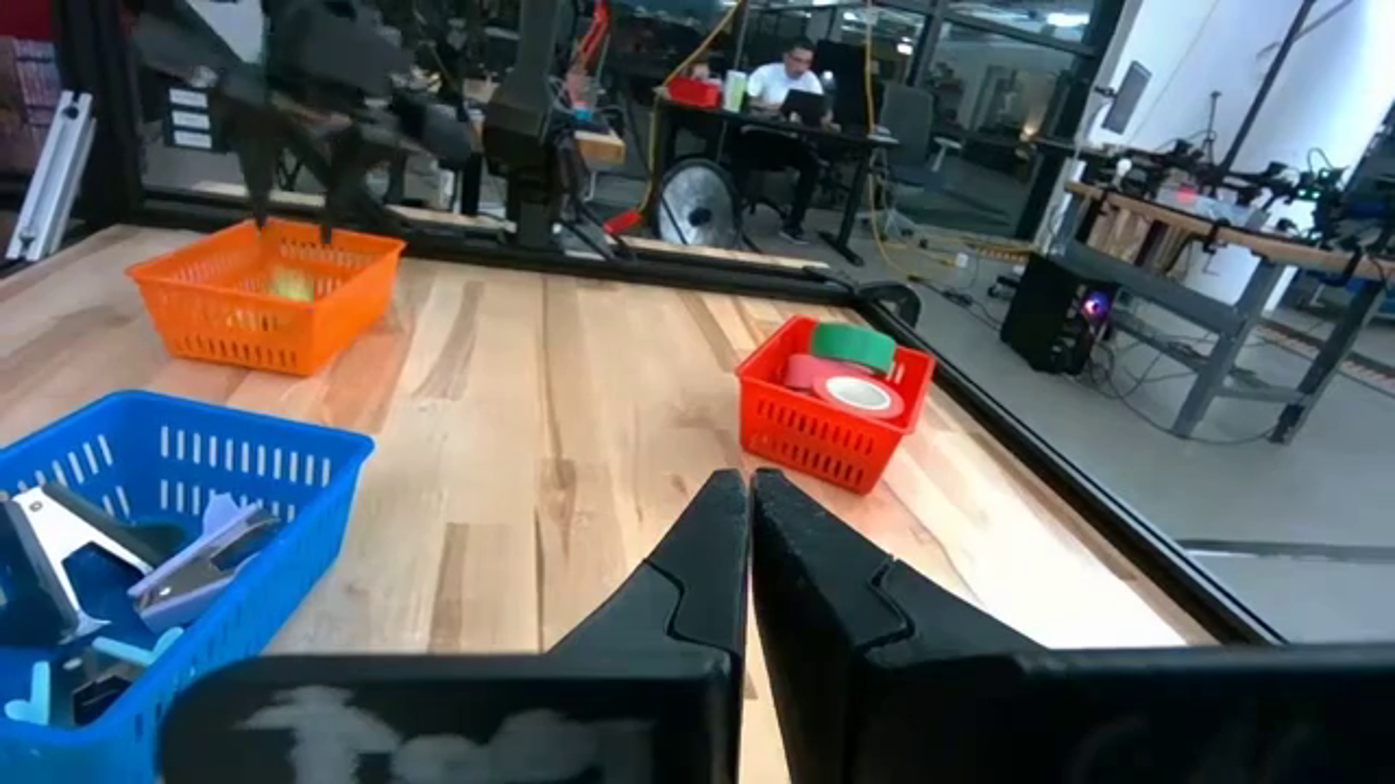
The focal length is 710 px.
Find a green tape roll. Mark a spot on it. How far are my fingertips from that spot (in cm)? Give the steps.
Where the fingertips would meet: pixel (762, 513), depth ≈ 10.9 cm
Green tape roll: pixel (855, 345), depth ≈ 52.6 cm
Forward = object depth − fingertip depth = 52.6 − 10.9 = 41.7 cm
Right of the fingertips ≈ 10.9 cm
Down from the fingertips ≈ -5.3 cm
Straight-line distance = √(forward² + right² + down²) = √(41.7² + 10.9² + (-5.3)²) = 43.4 cm
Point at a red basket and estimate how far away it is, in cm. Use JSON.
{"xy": [811, 436], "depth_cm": 45.7}
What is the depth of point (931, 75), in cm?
381.5
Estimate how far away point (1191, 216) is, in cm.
287.1
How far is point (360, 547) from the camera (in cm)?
33.1
